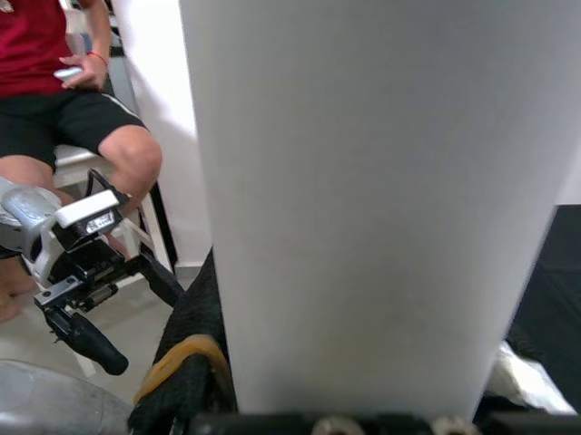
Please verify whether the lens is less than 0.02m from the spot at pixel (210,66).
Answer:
no
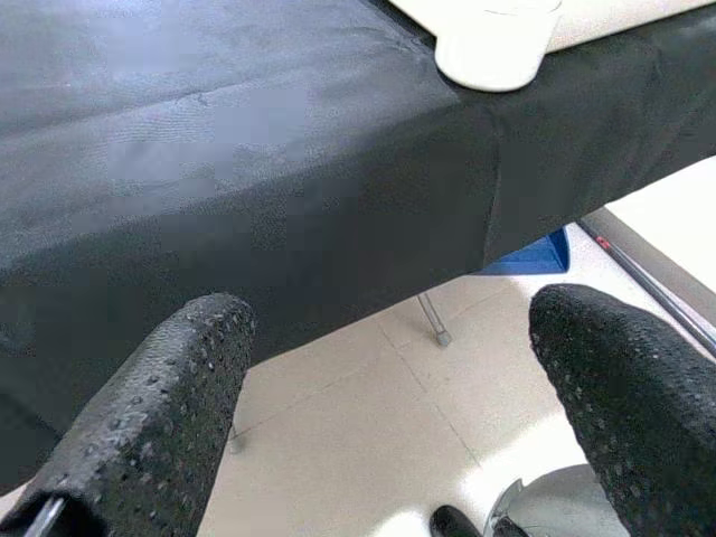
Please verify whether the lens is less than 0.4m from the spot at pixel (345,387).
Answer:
no
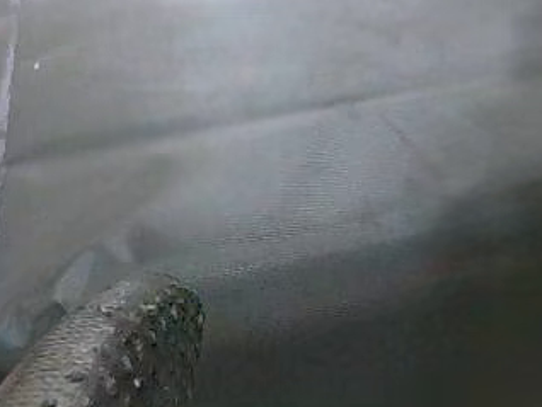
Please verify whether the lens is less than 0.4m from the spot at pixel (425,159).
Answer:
yes
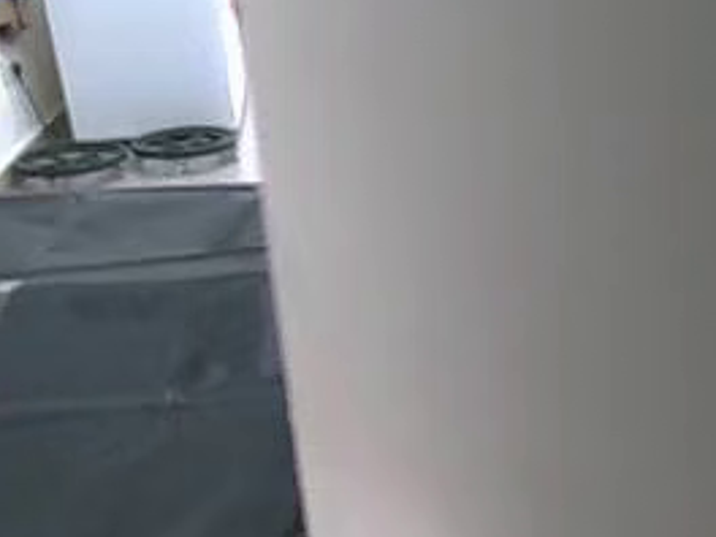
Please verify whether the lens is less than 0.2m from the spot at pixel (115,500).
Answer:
no
